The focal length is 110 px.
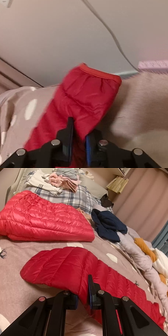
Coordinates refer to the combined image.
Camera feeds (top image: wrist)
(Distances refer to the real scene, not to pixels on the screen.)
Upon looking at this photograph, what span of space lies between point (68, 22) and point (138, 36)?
31.9 cm

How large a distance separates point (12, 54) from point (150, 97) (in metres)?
1.11

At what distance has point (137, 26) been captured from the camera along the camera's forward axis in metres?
0.37

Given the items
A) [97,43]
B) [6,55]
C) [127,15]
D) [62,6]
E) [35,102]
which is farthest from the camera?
[6,55]

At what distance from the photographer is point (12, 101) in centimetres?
44.6

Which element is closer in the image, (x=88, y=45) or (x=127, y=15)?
(x=127, y=15)

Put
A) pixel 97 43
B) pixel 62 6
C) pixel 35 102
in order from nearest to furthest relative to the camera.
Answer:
pixel 35 102
pixel 62 6
pixel 97 43

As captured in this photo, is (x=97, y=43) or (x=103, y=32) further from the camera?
(x=97, y=43)

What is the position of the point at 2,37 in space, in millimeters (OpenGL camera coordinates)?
(-659, 395, -695)

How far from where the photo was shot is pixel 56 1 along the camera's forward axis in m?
0.38

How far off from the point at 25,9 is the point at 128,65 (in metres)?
0.63

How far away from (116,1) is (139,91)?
0.35 meters

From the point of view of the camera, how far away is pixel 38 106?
0.864ft

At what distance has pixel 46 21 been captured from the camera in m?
0.49

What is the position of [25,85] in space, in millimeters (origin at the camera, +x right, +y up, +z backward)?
(-729, -11, -1292)

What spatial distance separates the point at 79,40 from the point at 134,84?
1.549ft

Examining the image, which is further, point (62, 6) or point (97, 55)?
point (97, 55)

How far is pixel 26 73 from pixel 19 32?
62.2 centimetres

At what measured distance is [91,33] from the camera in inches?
19.26

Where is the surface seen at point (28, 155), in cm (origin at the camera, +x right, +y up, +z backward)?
(-3.8, -4.7, -5.8)

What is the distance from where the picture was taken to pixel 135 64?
55.6 cm

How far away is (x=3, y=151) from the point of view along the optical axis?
293 mm

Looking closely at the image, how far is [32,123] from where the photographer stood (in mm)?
240
